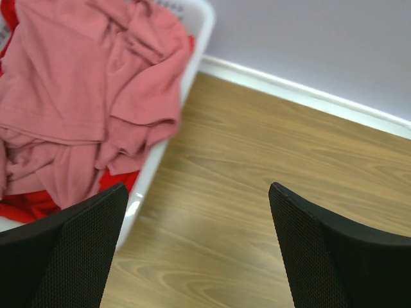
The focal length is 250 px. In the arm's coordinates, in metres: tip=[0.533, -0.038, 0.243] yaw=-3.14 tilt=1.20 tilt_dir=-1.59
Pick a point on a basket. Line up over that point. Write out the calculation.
Basket: pixel (149, 168)
Spot straight below the gripper: (192, 219)
Error right in the image ≈ -0.047 m
Error up in the image ≈ 0.044 m
Image right, in the arm's axes = (cos(yaw), sin(yaw)) = (cos(-3.14), sin(-3.14)) = (-1.000, -0.002)
Image up, in the arm's axes = (-sin(yaw), cos(yaw)) = (0.002, -1.000)
Move = error right × image right + error up × image up = -0.047 × (-1.000, -0.002) + 0.044 × (0.002, -1.000) = (0.047, -0.044) m
New position = tip + move = (0.533, -0.038) + (0.047, -0.044) = (0.580, -0.082) m
Length of the move = √(0.047² + (-0.044)²) = 0.064 m
Lined up already (within 0.02 m)? 0.064 ≥ 0.02, so no
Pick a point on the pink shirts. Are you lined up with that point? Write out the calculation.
Pink shirts: pixel (78, 90)
Spot straight below the gripper: (192, 219)
Error right in the image ≈ -0.126 m
Error up in the image ≈ 0.122 m
Image right, in the arm's axes = (cos(yaw), sin(yaw)) = (cos(-3.14), sin(-3.14)) = (-1.000, -0.002)
Image up, in the arm's axes = (-sin(yaw), cos(yaw)) = (0.002, -1.000)
Move = error right × image right + error up × image up = -0.126 × (-1.000, -0.002) + 0.122 × (0.002, -1.000) = (0.126, -0.122) m
New position = tip + move = (0.533, -0.038) + (0.126, -0.122) = (0.659, -0.160) m
Length of the move = √(0.126² + (-0.122)²) = 0.175 m
Lined up (within 0.02 m)? 0.175 ≥ 0.02, so no
